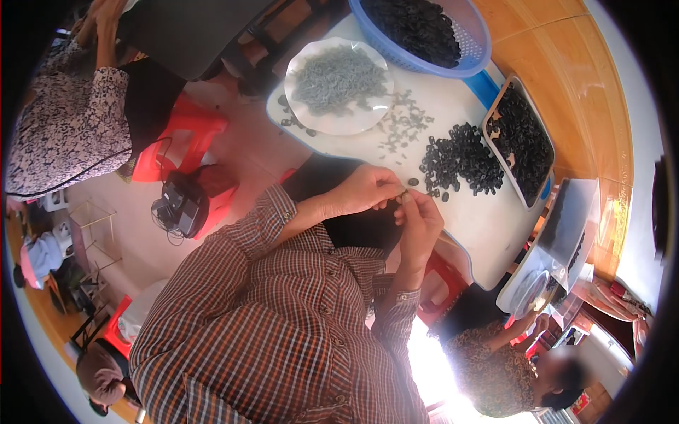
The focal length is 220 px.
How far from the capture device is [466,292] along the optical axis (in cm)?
84.6

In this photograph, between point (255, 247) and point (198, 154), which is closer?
point (255, 247)

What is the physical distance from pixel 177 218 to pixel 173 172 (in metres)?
0.179

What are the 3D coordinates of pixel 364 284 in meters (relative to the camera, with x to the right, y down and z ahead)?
(0.057, 0.154, 0.435)

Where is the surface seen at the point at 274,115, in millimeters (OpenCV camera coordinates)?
(-111, -171, 351)

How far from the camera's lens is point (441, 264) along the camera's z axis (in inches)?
43.95

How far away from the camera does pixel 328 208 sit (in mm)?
338

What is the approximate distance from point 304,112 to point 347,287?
1.021 ft

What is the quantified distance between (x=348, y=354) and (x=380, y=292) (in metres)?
0.272

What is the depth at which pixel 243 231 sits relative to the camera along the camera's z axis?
0.336 meters

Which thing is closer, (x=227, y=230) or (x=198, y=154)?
(x=227, y=230)

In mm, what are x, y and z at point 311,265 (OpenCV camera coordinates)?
(-42, 92, 352)

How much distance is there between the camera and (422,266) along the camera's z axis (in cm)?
34.6

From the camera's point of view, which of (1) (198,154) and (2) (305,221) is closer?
(2) (305,221)

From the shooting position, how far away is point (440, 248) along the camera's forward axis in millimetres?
1274

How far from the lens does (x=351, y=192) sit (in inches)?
12.90

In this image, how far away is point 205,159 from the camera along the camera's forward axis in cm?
99.7

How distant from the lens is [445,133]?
1.300 ft

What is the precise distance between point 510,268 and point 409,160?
0.556 metres

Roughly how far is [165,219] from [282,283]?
0.656 metres

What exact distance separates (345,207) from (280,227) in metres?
0.110
